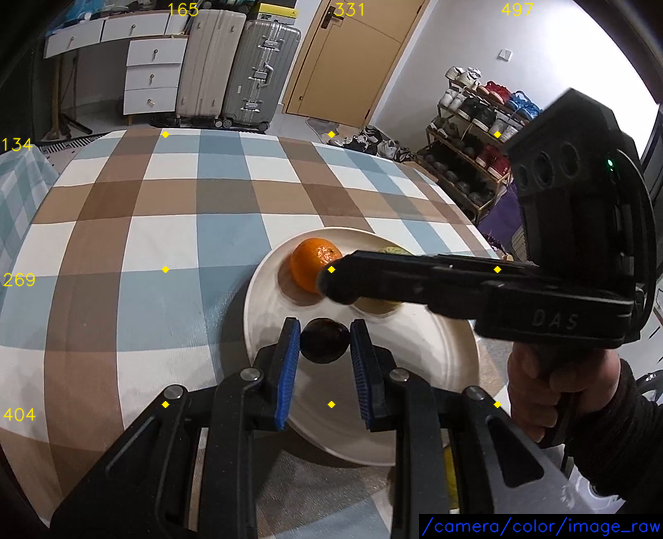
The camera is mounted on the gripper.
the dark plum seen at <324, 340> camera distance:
12 cm.
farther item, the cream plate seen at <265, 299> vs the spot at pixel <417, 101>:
The spot at pixel <417, 101>.
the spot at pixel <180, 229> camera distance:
20 cm.
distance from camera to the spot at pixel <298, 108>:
206 cm.
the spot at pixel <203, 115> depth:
129 cm.
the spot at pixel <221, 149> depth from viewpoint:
31 cm.
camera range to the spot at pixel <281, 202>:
28 cm.
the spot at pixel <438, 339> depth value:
21 cm.
